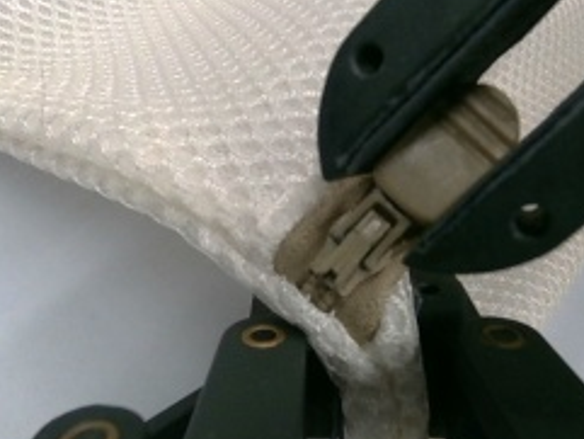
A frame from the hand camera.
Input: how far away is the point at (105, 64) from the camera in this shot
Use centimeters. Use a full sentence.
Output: The depth of the point at (105, 64) is 9.8cm.
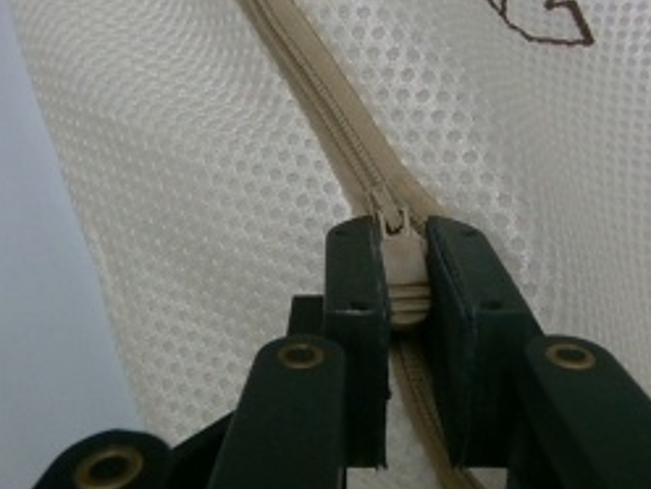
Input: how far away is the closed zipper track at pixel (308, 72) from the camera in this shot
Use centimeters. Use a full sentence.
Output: The depth of the closed zipper track at pixel (308, 72) is 10.8cm.
